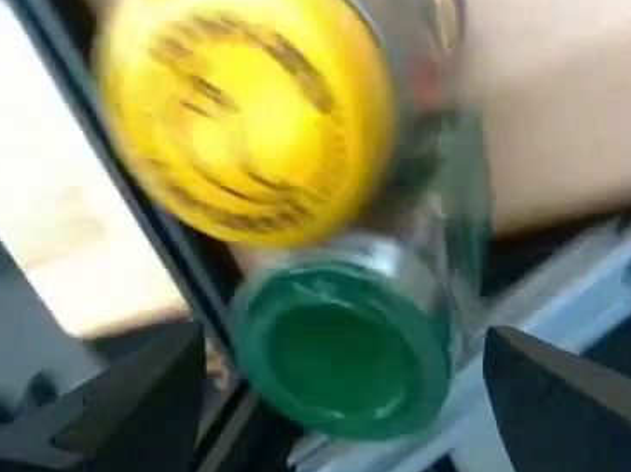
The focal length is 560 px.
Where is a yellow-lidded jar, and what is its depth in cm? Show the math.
Location: (250, 93)
Edges: (118, 133), (387, 66)
Span in the image = √((387 − 118)² + (133 − 66)²) = 277 px
Real span ≈ 4.8 cm
Depth = focal length × real span ÷ span in the image = 560 × 4.8 ÷ 277 = 9.7 cm
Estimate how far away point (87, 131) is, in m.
0.216
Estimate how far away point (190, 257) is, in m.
0.236
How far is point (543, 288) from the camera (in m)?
0.172
